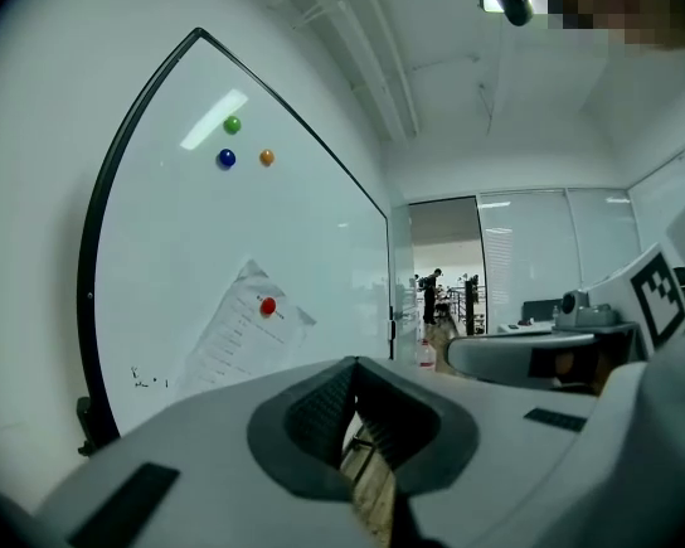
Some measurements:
(1) Which sits in front relative to the camera, the sheet at (239,328) or the spot at pixel (418,251)?
(a) the spot at pixel (418,251)
(b) the sheet at (239,328)
Solution: b
(2) Say whether the spot at pixel (220,212) is located less than 20cm from the camera that shot this.
(a) No
(b) Yes
Solution: a
(3) Could you tell me how far apart the spot at pixel (219,382) and the sheet at (239,328) really are?
(a) 8.7cm
(b) 18.5cm
Solution: a
(4) Find the depth of the spot at pixel (219,382).
(a) 23.4cm
(b) 11.3cm
Solution: a
(5) distance camera the spot at pixel (294,214)
(a) 85.5cm
(b) 181.7cm
(c) 40.2cm
Solution: c
(6) Compute the norm of the vector from the spot at pixel (418,251) to the spot at pixel (294,214).
(a) 123.3cm
(b) 218.5cm
Solution: b
(7) Would you say the spot at pixel (316,286) is behind the spot at pixel (292,248), depth-wise, from the camera's view?
(a) Yes
(b) No
Solution: a
